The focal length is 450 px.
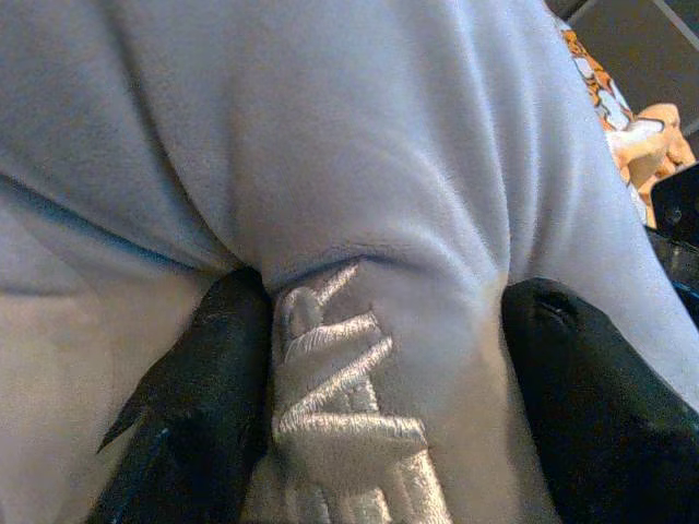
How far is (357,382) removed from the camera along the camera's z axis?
68mm

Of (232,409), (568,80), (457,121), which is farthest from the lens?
(568,80)

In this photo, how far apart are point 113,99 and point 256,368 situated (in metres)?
0.05

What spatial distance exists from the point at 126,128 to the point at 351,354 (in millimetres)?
54

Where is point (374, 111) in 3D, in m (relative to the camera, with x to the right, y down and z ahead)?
(0.004, -0.027, 0.078)

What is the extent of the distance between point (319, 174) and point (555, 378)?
52 mm

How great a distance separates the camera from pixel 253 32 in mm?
72

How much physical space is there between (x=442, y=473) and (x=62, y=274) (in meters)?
0.09

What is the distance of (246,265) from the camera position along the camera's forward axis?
93 millimetres

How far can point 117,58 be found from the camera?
0.230ft

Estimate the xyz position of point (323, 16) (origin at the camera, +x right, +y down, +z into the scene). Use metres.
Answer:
(-0.005, -0.041, 0.072)

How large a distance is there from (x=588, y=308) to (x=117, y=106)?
0.295 feet

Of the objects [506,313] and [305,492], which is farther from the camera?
[506,313]

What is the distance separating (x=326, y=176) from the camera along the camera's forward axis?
0.08 metres

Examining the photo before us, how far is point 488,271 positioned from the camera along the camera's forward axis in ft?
0.29

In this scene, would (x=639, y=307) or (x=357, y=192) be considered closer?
(x=357, y=192)

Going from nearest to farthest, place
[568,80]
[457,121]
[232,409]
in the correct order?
[232,409], [457,121], [568,80]

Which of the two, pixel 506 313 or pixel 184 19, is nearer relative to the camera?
pixel 184 19

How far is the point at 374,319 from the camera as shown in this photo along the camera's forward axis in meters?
0.07

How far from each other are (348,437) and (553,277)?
2.51 inches

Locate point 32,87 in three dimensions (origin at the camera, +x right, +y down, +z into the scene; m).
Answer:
(-0.052, -0.028, 0.071)

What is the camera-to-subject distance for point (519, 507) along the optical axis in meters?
0.07

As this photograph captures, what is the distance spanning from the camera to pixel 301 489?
0.213ft
